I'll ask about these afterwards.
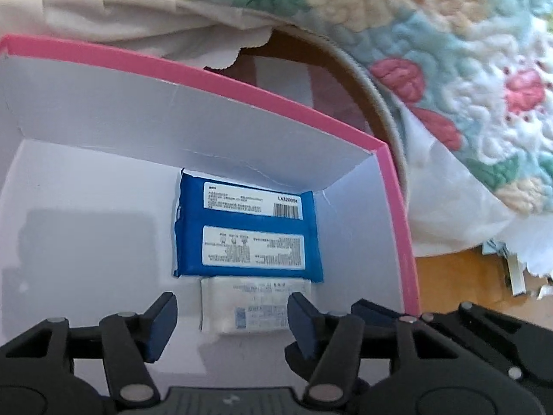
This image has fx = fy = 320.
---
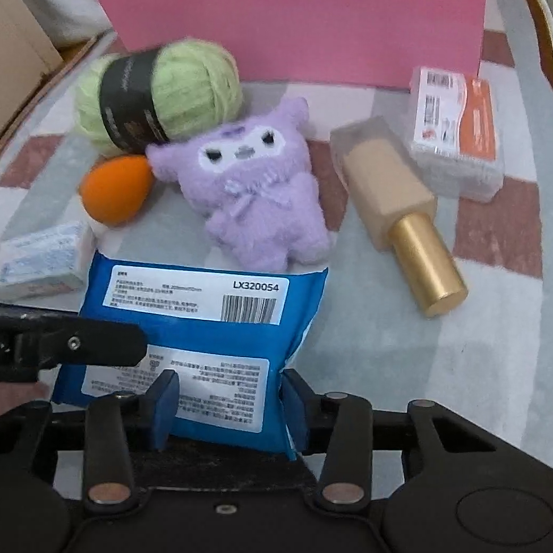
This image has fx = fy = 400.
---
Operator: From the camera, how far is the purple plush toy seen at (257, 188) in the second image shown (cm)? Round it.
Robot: 19
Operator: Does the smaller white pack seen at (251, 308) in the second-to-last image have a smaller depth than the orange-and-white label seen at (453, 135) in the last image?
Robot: No
